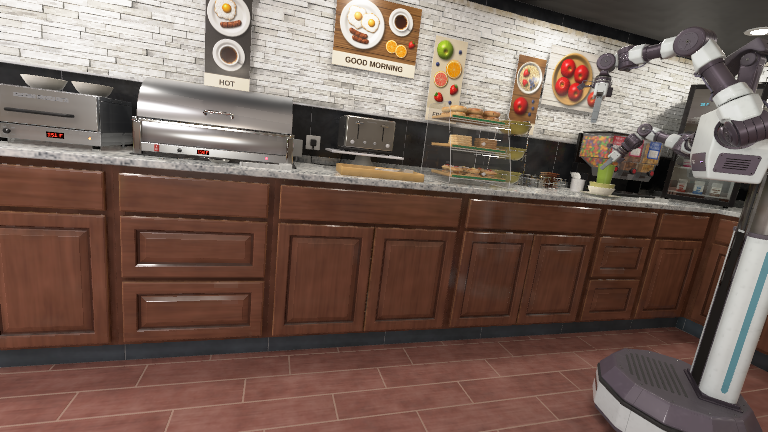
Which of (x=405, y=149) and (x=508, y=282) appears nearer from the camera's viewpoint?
(x=508, y=282)

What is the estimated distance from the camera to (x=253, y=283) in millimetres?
1630

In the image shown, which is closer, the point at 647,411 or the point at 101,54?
the point at 647,411

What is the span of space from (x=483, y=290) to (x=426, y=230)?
0.523m

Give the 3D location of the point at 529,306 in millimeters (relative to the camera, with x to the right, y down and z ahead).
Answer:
(877, 545, 2143)

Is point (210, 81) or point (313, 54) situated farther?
point (313, 54)

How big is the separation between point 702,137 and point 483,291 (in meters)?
1.178

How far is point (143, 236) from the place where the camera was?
4.798 feet

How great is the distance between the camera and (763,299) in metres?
1.274

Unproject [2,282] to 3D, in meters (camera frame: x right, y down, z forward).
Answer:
(-1.458, 0.254, 1.359)

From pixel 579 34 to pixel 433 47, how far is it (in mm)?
1130

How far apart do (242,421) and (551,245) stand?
1796mm

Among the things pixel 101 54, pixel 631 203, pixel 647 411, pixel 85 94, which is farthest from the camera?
pixel 631 203

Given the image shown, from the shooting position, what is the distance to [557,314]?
221.6 cm

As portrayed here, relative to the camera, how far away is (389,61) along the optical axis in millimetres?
2165

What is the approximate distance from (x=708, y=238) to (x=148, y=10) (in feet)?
12.201

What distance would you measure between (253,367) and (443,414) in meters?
0.880

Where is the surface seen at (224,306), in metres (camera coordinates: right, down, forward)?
(-0.725, 0.411, 1.616)

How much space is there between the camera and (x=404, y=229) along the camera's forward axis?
1.789 metres

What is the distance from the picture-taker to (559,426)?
4.944ft

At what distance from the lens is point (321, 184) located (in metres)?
1.639

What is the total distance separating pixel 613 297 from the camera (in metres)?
2.322

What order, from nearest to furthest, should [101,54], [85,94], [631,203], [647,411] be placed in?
[647,411] → [85,94] → [101,54] → [631,203]
